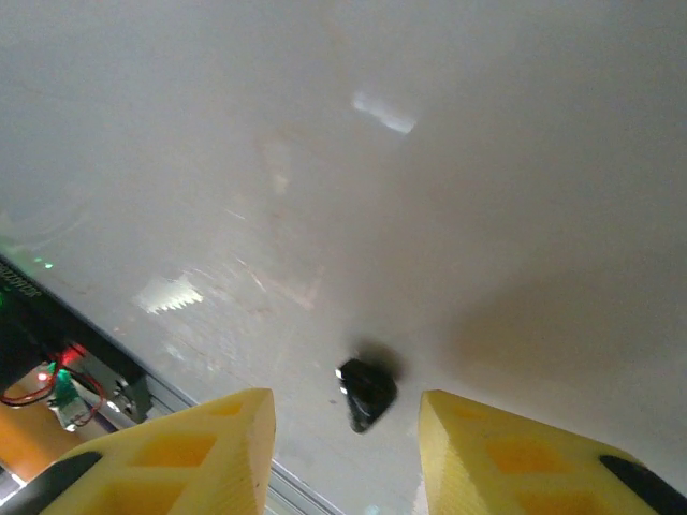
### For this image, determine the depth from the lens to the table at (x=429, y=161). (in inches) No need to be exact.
about 3 inches

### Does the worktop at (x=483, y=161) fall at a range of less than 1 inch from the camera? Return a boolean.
false

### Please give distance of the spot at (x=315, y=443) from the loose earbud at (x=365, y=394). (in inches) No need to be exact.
about 3 inches

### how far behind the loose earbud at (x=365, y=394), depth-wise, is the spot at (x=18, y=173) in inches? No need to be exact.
about 2 inches

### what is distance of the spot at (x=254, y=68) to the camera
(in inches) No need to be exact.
about 3 inches

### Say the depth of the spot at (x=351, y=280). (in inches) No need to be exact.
about 4 inches

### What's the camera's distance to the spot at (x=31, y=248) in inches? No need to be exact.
about 8 inches

